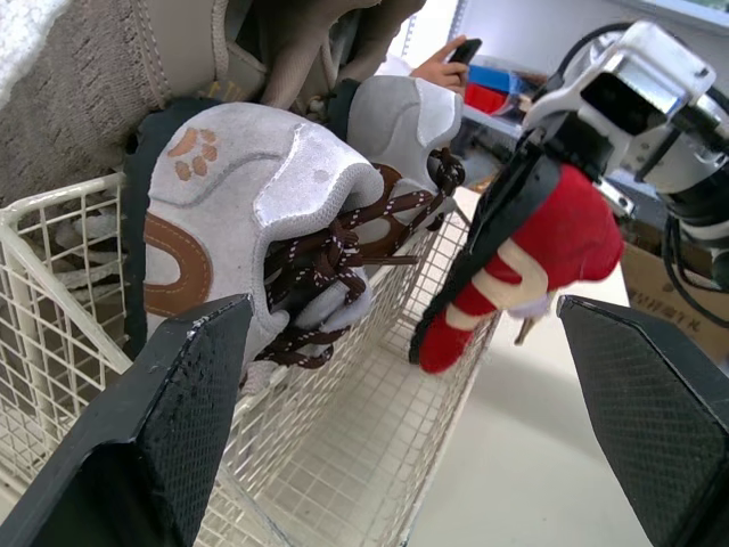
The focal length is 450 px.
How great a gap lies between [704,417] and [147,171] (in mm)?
146

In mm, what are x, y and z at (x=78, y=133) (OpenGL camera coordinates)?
(-92, 45, -141)

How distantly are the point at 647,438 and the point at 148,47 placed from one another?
6.15 inches

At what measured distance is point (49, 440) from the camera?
195mm

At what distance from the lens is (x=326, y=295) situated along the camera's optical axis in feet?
0.499

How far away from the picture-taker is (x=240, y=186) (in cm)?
12.8

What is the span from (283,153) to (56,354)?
103 mm

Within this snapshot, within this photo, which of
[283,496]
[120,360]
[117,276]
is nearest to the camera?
[120,360]

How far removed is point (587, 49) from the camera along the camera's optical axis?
249mm

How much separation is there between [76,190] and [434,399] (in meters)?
0.298

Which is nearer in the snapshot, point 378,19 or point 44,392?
point 44,392

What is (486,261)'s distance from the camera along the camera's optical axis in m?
0.227

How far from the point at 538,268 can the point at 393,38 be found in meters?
0.153

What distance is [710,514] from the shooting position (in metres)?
0.060

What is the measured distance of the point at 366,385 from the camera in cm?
35.5

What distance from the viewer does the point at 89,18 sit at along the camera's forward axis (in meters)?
0.126

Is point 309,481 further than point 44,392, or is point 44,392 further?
point 309,481

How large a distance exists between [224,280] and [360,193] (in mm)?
48

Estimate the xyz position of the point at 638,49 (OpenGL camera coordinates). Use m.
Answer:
(0.124, 0.103, -0.204)

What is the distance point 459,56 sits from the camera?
964 mm

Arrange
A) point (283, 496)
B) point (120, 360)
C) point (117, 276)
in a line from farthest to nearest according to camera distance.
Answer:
point (283, 496), point (117, 276), point (120, 360)

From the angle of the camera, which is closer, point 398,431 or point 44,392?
point 44,392

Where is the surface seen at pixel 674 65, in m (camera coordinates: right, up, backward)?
(0.142, 0.097, -0.207)
